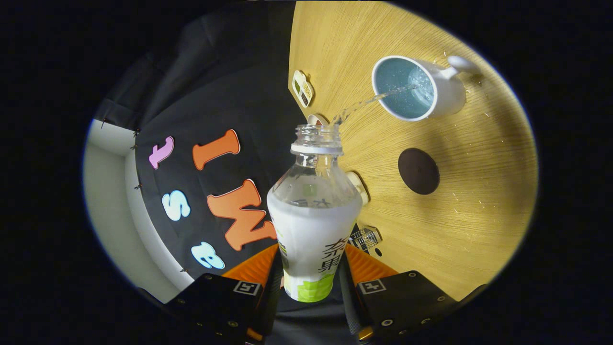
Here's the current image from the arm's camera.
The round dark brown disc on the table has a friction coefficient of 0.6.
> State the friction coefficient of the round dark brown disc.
The round dark brown disc has a friction coefficient of 0.6.
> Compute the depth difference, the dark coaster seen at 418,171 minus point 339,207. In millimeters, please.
around 161 mm
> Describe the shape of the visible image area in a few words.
Rounded, with black corners
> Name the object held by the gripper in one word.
Bottle
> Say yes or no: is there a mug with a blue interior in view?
Yes, there is.
